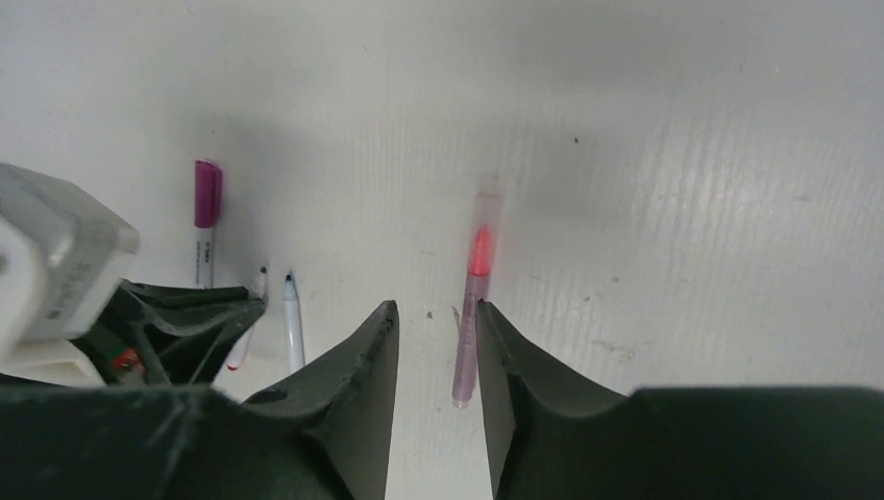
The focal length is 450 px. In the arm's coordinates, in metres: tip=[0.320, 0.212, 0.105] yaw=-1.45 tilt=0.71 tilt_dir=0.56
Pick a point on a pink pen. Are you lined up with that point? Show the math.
Pink pen: pixel (489, 202)
Spot straight below the gripper: (501, 248)
Offset right in the picture: about -0.007 m
Offset up in the picture: about 0.023 m
Picture right, in the arm's axes = (cos(yaw), sin(yaw)) = (cos(-1.45), sin(-1.45)) = (0.121, -0.993)
Picture up, in the arm's axes = (-sin(yaw), cos(yaw)) = (0.993, 0.121)
Move = offset right * picture right + offset up * picture up = -0.007 * (0.121, -0.993) + 0.023 * (0.993, 0.121) = (0.022, 0.010) m
Target = tip + move = (0.320, 0.212) + (0.022, 0.010) = (0.342, 0.222) m
Distance to move = sqrt(0.022^2 + 0.010^2) = 0.024 m
Lined up (within 0.02 m)? 0.024 >= 0.02, so no
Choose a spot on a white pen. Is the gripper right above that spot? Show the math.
White pen: pixel (290, 297)
Spot straight below the gripper: (501, 248)
Offset right in the picture: about -0.134 m
Offset up in the picture: about -0.042 m
Picture right, in the arm's axes = (cos(yaw), sin(yaw)) = (cos(-1.45), sin(-1.45)) = (0.121, -0.993)
Picture up, in the arm's axes = (-sin(yaw), cos(yaw)) = (0.993, 0.121)
Move = offset right * picture right + offset up * picture up = -0.134 * (0.121, -0.993) + (-0.042) * (0.993, 0.121) = (-0.058, 0.128) m
Target = tip + move = (0.320, 0.212) + (-0.058, 0.128) = (0.262, 0.340) m
Distance to move = sqrt((-0.058)^2 + 0.128^2) = 0.141 m
Lined up (within 0.02 m)? 0.141 >= 0.02, so no
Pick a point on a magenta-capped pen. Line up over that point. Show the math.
Magenta-capped pen: pixel (206, 197)
Spot straight below the gripper: (501, 248)
Offset right in the picture: about -0.186 m
Offset up in the picture: about 0.020 m
Picture right, in the arm's axes = (cos(yaw), sin(yaw)) = (cos(-1.45), sin(-1.45)) = (0.121, -0.993)
Picture up, in the arm's axes = (-sin(yaw), cos(yaw)) = (0.993, 0.121)
Move = offset right * picture right + offset up * picture up = -0.186 * (0.121, -0.993) + 0.020 * (0.993, 0.121) = (-0.003, 0.187) m
Target = tip + move = (0.320, 0.212) + (-0.003, 0.187) = (0.317, 0.399) m
Distance to move = sqrt((-0.003)^2 + 0.187^2) = 0.187 m
Lined up to begin with (within 0.02 m)? 0.187 >= 0.02, so no
